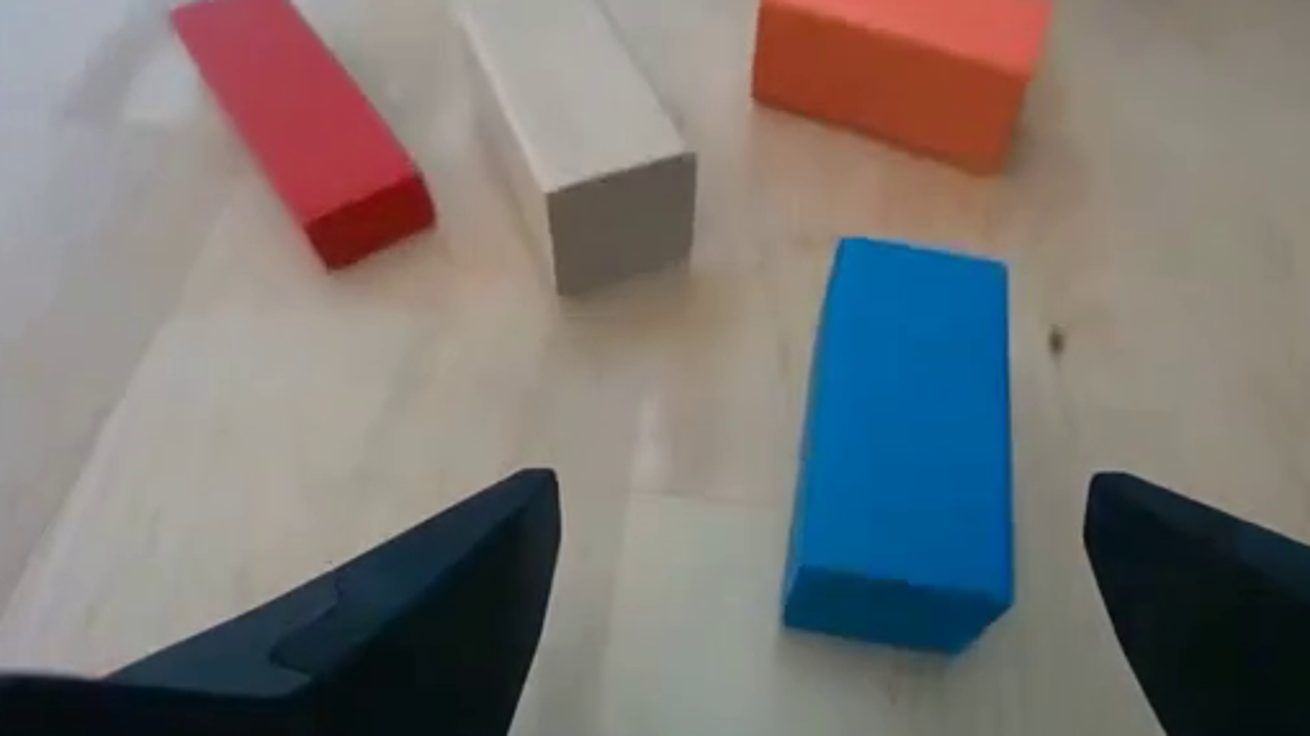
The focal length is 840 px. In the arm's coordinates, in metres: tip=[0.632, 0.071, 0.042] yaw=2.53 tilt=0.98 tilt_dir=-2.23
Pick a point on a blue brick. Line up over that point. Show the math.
Blue brick: at (902, 536)
Going straight down, the gripper lands at: (827, 523)
Offset right in the image ≈ 0.010 m
Offset up in the image ≈ -0.002 m
Image right, in the arm's axes = (cos(yaw), sin(yaw)) = (cos(2.53), sin(2.53)) = (-0.819, 0.574)
Image up, in the arm's axes = (-sin(yaw), cos(yaw)) = (-0.574, -0.819)
Move = offset right * image right + offset up * image up = 0.010 * (-0.819, 0.574) + (-0.002) * (-0.574, -0.819) = (-0.007, 0.007) m
Target = tip + move = (0.632, 0.071) + (-0.007, 0.007) = (0.625, 0.078) m
Distance to move = sqrt((-0.007)^2 + 0.007^2) = 0.010 m
Lined up already (within 0.02 m)? 0.010 < 0.02, so yes
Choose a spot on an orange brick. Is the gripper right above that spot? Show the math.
Orange brick: at (902, 34)
Going straight down, the gripper lands at: (827, 523)
Offset right in the image ≈ 0.020 m
Offset up in the image ≈ 0.107 m
Image right, in the arm's axes = (cos(yaw), sin(yaw)) = (cos(2.53), sin(2.53)) = (-0.819, 0.574)
Image up, in the arm's axes = (-sin(yaw), cos(yaw)) = (-0.574, -0.819)
Move = offset right * image right + offset up * image up = 0.020 * (-0.819, 0.574) + 0.107 * (-0.574, -0.819) = (-0.078, -0.076) m
Target = tip + move = (0.632, 0.071) + (-0.078, -0.076) = (0.554, -0.005) m
Distance to move = sqrt((-0.078)^2 + (-0.076)^2) = 0.109 m
Lined up (within 0.02 m)? 0.109 >= 0.02, so no
